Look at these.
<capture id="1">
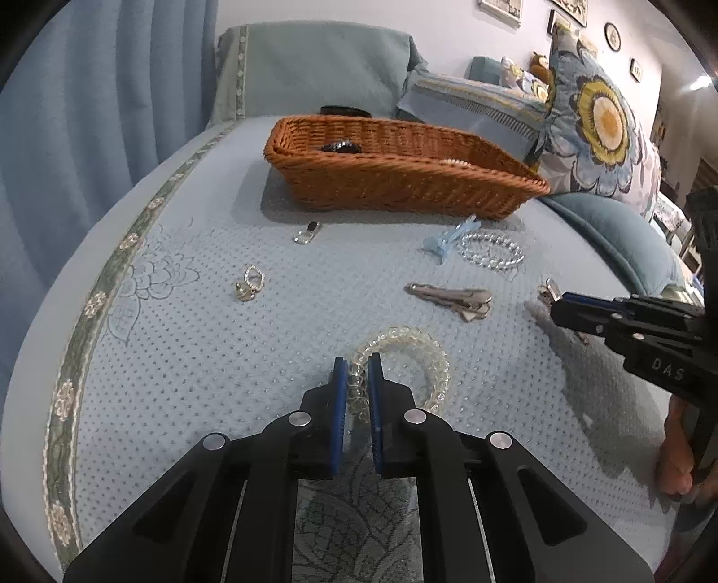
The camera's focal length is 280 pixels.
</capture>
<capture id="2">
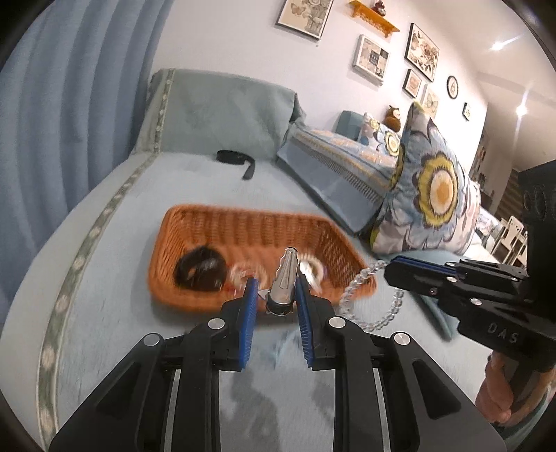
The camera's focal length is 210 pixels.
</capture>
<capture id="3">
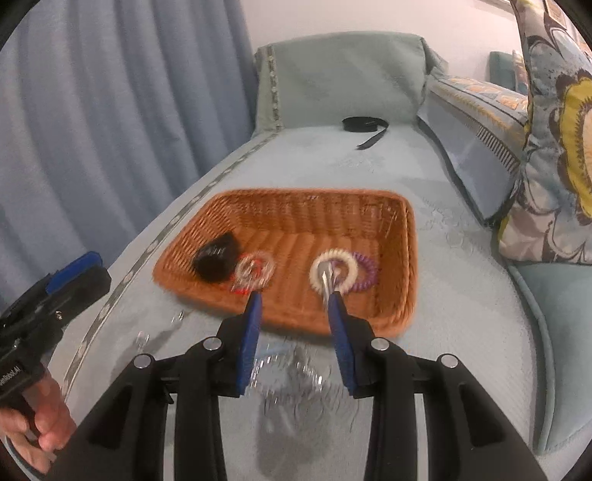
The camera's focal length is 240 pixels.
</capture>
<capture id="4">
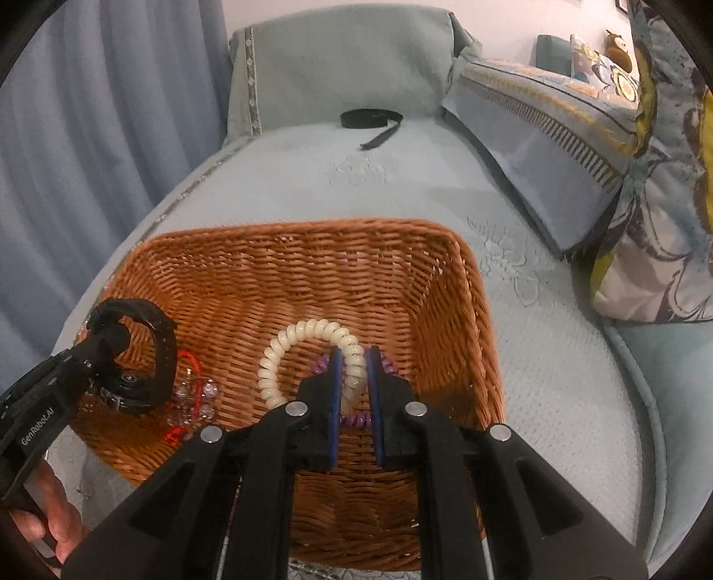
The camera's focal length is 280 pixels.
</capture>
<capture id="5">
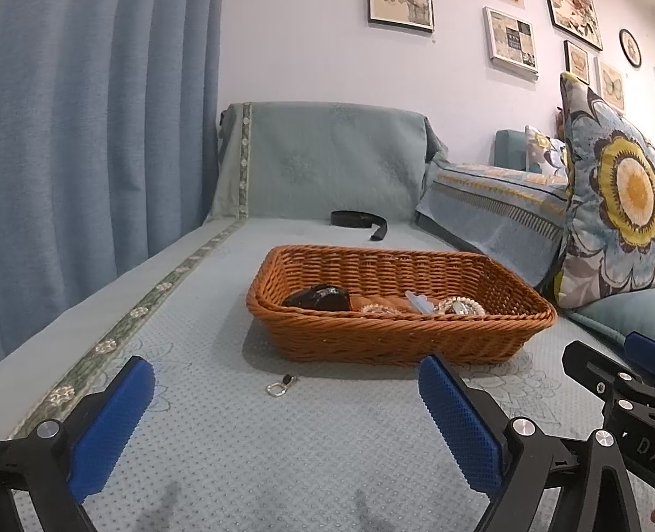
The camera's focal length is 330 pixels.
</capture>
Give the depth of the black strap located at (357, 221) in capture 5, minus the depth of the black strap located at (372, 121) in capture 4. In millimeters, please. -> 392 mm
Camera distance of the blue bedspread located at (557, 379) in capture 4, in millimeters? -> 164 mm
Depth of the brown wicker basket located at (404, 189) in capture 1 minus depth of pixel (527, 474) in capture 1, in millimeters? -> 178 mm
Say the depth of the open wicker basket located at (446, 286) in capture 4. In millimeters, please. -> 160 mm
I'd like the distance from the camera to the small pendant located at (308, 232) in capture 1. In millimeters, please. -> 215 mm
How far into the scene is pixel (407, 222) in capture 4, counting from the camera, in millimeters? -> 179 mm
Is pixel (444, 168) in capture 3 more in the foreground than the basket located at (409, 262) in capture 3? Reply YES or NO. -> NO
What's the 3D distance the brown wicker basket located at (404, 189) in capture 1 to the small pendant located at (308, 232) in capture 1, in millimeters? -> 91 mm
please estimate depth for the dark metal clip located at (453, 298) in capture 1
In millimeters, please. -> 172 mm
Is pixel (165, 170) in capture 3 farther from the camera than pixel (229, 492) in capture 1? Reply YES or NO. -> YES
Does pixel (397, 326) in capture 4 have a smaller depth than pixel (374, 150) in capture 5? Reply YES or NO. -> YES
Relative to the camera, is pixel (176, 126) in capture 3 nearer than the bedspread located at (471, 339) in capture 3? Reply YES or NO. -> NO
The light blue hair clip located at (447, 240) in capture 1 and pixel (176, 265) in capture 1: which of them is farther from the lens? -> the light blue hair clip located at (447, 240) in capture 1
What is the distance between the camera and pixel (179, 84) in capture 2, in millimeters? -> 797 mm
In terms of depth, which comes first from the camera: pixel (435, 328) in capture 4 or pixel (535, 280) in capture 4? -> pixel (435, 328) in capture 4
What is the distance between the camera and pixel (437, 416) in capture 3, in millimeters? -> 47 mm
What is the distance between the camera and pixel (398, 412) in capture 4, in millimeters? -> 79 mm
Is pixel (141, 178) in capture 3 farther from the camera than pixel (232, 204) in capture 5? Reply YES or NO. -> NO
